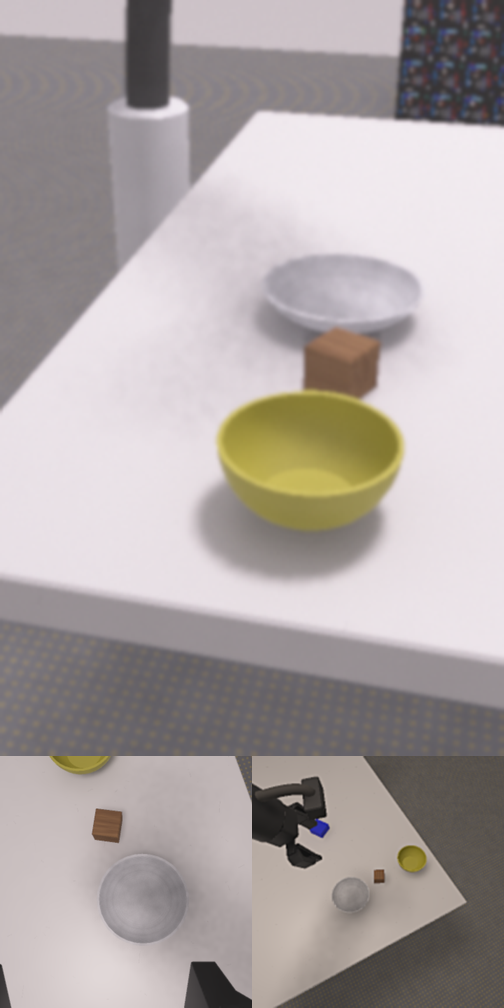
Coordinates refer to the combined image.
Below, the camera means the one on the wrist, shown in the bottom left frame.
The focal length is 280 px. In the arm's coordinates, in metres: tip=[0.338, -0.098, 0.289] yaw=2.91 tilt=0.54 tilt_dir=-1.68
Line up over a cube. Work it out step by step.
Cube: at (107, 825)
Going straight down, the gripper lands at: (119, 929)
Gap right in the picture: about -0.013 m
Gap up in the picture: about 0.130 m
Picture right, in the arm's axes = (cos(yaw), sin(yaw)) = (cos(2.91), sin(2.91)) = (-0.973, 0.230)
Picture up, in the arm's axes = (-sin(yaw), cos(yaw)) = (-0.230, -0.973)
Move = gap right * picture right + gap up * picture up = -0.013 * (-0.973, 0.230) + 0.130 * (-0.230, -0.973) = (-0.017, -0.129) m
New position = tip + move = (0.338, -0.098) + (-0.017, -0.129) = (0.321, -0.227) m
Length of the move = sqrt((-0.017)^2 + (-0.129)^2) = 0.130 m
Lined up to begin with (within 0.02 m)? 0.130 >= 0.02, so no
